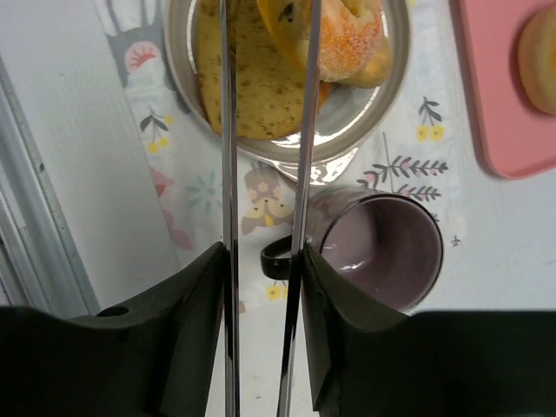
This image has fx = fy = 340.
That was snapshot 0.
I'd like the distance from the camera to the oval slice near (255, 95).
approximately 22.9 centimeters
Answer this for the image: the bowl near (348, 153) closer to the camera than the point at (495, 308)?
yep
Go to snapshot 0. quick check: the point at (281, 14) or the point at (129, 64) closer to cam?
the point at (281, 14)
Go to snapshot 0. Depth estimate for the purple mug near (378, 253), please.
approximately 30.4 centimeters
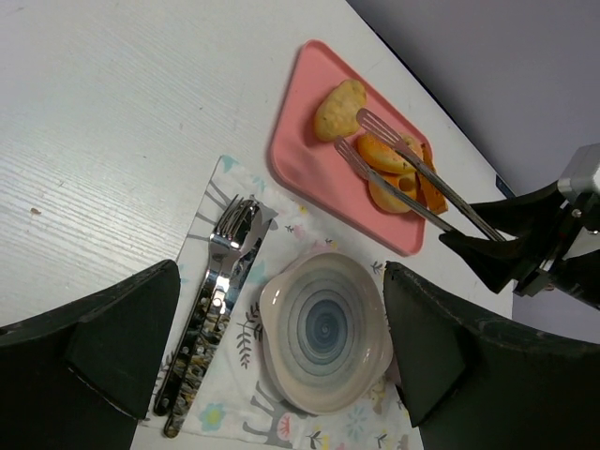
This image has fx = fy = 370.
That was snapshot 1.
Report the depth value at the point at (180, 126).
approximately 37.1 centimeters
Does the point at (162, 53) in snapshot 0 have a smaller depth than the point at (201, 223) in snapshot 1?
yep
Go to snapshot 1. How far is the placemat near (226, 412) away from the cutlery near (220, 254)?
approximately 15.4 centimeters
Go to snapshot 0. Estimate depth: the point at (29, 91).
approximately 25.1 centimeters
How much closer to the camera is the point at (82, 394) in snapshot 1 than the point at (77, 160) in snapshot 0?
18.3 centimeters
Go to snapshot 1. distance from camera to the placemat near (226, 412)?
approximately 35.5 centimeters
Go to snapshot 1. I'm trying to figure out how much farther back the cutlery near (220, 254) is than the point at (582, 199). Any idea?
approximately 12.5 centimeters
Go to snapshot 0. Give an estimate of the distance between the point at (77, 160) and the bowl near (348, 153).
approximately 21.4 centimeters
